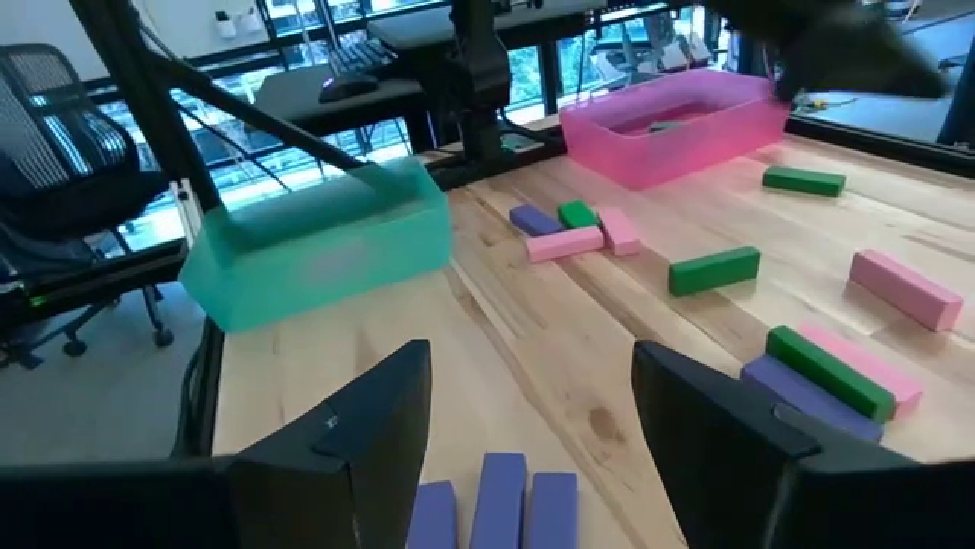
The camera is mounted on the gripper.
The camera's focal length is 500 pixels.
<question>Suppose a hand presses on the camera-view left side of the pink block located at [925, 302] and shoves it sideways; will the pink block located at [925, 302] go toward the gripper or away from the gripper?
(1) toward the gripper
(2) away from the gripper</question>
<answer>(2)</answer>
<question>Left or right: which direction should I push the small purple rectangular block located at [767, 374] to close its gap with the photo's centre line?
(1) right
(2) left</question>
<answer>(2)</answer>
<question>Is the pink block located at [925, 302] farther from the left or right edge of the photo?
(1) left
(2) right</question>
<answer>(1)</answer>
